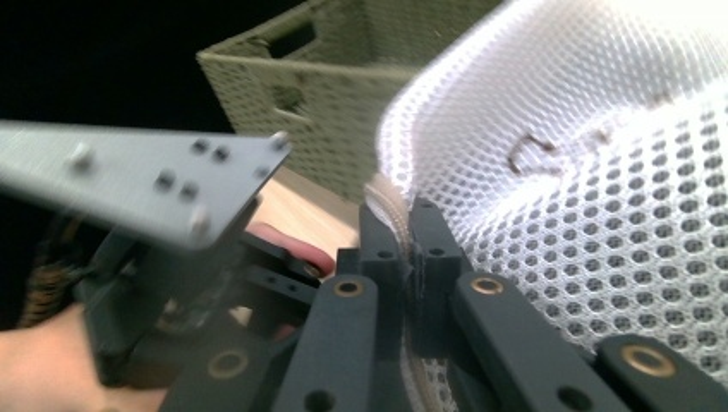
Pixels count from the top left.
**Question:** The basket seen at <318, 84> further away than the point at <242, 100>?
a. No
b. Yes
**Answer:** a

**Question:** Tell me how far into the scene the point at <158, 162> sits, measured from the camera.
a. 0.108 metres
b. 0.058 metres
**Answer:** a

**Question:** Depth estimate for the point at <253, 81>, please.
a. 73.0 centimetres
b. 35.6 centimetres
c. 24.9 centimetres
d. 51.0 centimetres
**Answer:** b

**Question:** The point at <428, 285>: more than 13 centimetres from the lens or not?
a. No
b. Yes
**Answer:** a

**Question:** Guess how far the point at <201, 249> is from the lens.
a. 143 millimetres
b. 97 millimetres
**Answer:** b

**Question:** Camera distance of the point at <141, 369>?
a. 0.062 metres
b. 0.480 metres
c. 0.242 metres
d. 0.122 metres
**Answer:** d

